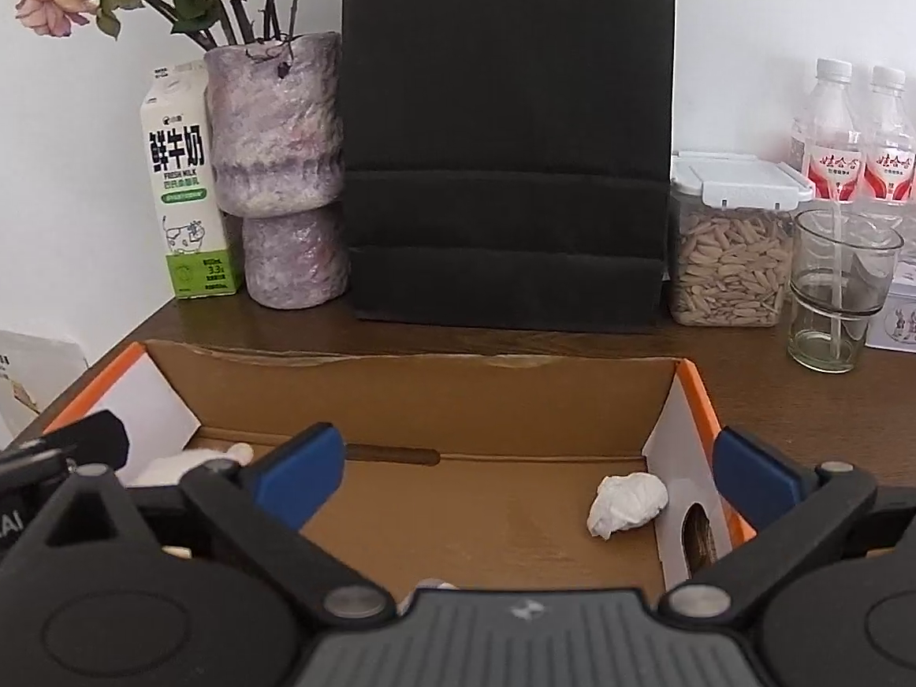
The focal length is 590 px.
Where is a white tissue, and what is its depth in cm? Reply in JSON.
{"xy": [627, 502], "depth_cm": 27.2}
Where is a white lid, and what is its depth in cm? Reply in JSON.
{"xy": [724, 179], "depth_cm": 43.9}
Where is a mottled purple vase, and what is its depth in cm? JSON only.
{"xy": [273, 97], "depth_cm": 42.6}
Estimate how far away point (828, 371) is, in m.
0.413
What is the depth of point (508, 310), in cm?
48.5
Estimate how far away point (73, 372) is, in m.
0.761
